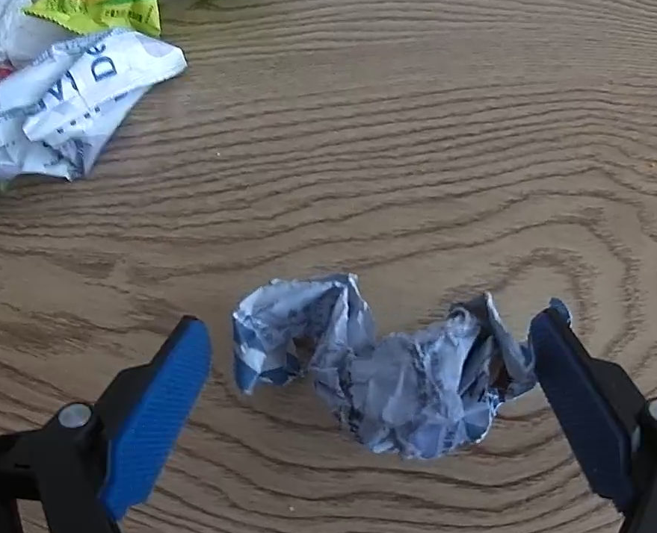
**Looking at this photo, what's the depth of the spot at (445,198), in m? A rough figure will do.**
Close to 0.15 m.

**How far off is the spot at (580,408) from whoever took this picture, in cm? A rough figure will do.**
Roughly 8 cm.

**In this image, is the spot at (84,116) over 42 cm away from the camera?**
no

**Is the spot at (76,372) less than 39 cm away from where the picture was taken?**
yes

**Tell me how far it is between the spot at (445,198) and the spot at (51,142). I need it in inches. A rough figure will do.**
6 in

